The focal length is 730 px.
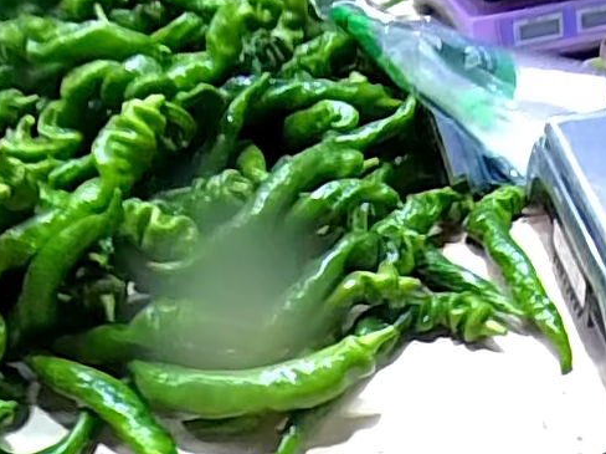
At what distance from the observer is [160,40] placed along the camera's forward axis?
68.1 cm

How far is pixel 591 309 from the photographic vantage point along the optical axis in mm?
556

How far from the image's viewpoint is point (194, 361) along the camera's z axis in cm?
57.3

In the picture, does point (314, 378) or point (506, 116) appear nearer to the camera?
point (314, 378)

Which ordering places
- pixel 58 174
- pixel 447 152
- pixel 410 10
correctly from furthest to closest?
pixel 410 10, pixel 447 152, pixel 58 174

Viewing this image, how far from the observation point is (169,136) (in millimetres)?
616

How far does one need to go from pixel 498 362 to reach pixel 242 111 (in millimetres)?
309

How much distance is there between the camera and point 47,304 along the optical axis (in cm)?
55.8

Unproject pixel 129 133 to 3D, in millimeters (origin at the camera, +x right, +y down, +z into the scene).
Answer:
(-134, -72, 577)

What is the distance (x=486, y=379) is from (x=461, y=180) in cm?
22.6

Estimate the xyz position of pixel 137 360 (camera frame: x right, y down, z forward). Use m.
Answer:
(-0.128, 0.103, 0.566)

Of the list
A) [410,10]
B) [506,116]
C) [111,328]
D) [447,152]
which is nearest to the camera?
[111,328]

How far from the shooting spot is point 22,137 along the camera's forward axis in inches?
22.30

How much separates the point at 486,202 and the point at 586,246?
181 mm

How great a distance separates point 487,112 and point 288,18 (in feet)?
0.818

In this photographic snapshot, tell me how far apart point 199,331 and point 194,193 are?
0.115 m

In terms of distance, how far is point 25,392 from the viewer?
60.3cm

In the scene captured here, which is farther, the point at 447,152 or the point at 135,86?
the point at 447,152

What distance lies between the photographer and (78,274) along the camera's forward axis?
614mm

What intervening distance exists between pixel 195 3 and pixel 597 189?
0.398 meters

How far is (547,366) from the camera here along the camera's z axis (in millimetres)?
573

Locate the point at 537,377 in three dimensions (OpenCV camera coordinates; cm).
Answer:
(18.6, 11.9, 56.9)

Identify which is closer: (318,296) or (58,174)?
(318,296)
